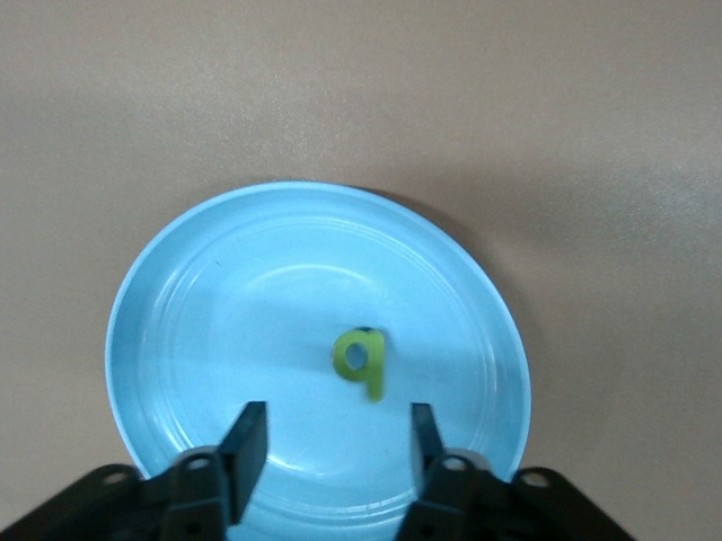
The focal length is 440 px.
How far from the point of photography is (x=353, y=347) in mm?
210

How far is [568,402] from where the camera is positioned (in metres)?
0.212

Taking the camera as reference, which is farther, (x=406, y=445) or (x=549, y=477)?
(x=406, y=445)

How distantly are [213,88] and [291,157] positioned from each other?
46 mm

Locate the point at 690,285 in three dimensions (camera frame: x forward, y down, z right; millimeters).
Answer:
(192, 5, 144)

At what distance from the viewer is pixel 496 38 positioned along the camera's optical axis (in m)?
0.178

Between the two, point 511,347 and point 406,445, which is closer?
point 511,347

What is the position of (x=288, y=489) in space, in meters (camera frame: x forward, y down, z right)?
(0.233, 0.115, -0.041)

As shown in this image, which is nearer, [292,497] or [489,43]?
[489,43]

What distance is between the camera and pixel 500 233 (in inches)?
7.74

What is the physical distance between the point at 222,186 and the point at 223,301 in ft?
0.182

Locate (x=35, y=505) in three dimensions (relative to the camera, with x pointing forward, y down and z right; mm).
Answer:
(270, 143, -204)

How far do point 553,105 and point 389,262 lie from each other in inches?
3.74

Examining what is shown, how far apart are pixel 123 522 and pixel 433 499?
0.238 feet

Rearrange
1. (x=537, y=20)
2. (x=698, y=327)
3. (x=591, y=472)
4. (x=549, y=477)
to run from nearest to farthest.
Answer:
1. (x=549, y=477)
2. (x=537, y=20)
3. (x=698, y=327)
4. (x=591, y=472)

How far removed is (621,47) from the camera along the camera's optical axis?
17.3 cm

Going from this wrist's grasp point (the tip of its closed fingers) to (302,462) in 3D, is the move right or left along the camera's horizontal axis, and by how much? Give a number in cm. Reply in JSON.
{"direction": "left", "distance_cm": 2.2}

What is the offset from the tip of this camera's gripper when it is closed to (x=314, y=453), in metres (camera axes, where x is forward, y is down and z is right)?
(0.064, 0.031, -0.016)

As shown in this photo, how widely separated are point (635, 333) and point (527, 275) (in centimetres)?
5.7

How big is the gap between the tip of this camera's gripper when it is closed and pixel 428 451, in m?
0.050

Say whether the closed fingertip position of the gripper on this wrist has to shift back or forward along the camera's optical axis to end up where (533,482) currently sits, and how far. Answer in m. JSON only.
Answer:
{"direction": "back", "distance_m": 0.060}

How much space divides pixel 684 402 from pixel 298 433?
0.617ft

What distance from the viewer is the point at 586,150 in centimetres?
18.4

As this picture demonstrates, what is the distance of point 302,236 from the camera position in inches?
7.82

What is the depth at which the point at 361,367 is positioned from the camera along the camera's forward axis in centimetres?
21.0

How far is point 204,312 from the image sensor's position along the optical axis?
216 millimetres

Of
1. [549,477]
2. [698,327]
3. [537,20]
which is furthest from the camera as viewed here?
[698,327]
